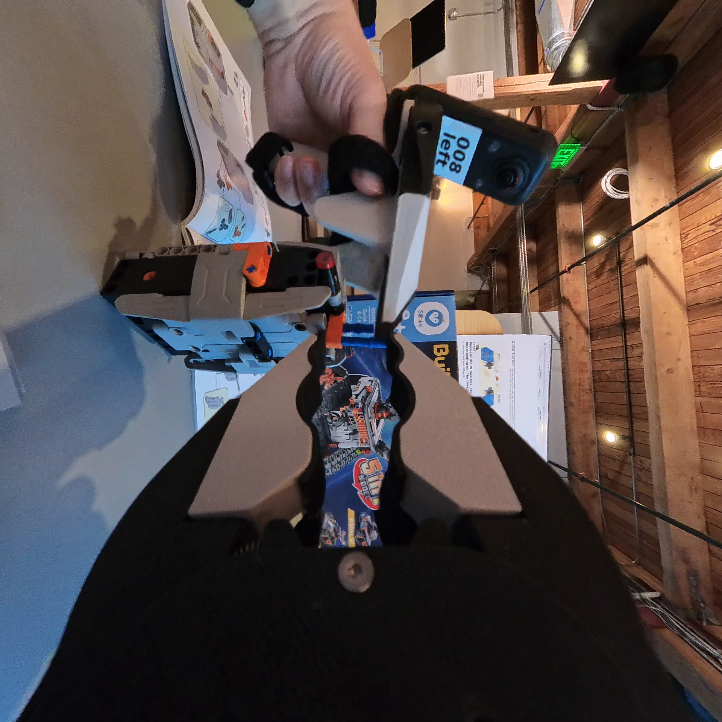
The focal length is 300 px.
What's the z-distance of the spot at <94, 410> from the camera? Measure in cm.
About 13.9 centimetres.
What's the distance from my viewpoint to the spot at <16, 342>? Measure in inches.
I'd estimate 4.3 inches.
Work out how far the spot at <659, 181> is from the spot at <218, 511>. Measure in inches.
164.1 inches or so.
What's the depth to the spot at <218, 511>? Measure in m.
It's about 0.063 metres away.
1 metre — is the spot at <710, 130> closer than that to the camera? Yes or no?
No
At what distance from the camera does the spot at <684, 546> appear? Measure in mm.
2512 millimetres, roughly.
